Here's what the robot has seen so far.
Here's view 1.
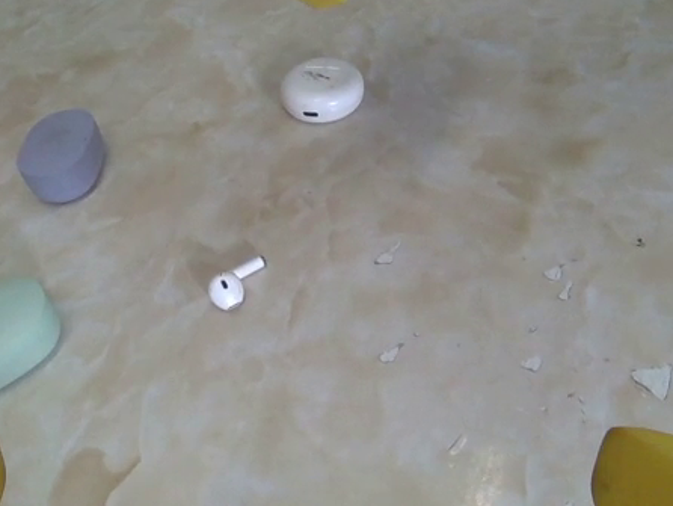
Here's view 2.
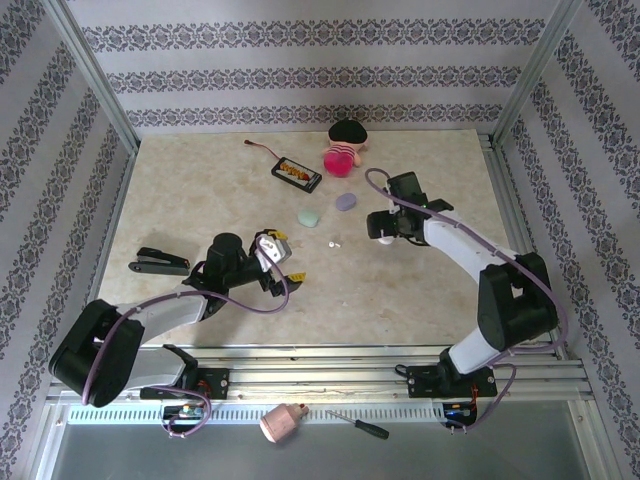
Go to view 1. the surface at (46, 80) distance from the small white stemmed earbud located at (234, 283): 10 inches.
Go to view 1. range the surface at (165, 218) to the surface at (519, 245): 7 inches.
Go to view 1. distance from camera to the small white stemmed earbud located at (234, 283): 10 inches.
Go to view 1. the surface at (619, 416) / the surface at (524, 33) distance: 11 inches.
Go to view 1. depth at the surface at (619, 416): 9 inches.
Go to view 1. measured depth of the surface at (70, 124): 13 inches.
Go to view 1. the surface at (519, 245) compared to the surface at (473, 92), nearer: The surface at (519, 245).
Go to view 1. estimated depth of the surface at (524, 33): 16 inches.
